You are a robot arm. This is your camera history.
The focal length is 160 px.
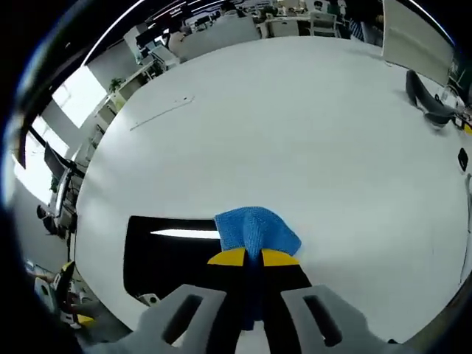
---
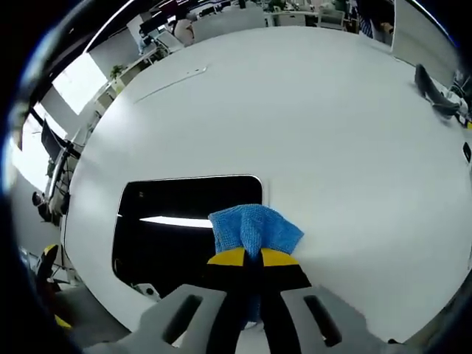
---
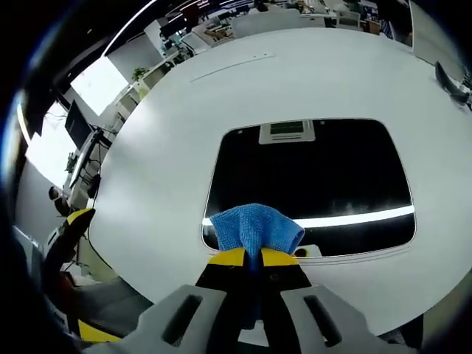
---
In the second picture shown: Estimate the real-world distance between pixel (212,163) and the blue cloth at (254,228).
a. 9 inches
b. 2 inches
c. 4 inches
c

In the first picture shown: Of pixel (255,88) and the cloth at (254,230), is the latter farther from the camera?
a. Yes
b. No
b

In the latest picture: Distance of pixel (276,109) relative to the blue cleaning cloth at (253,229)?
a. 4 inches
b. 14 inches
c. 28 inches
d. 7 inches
d

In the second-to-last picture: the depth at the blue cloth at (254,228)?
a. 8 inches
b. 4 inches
b

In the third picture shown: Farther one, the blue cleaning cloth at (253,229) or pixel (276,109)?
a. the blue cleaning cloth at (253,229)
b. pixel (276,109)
b

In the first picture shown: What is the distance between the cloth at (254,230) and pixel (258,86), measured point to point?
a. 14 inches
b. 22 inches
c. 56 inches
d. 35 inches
a

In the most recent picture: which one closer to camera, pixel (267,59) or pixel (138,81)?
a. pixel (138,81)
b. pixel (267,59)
b

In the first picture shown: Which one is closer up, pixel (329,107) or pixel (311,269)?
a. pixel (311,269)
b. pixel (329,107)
a

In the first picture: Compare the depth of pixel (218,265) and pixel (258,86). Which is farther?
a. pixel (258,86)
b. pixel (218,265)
a

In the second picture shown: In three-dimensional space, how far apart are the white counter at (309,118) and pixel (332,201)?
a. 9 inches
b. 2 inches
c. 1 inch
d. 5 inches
d

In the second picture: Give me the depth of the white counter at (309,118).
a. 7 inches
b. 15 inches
a

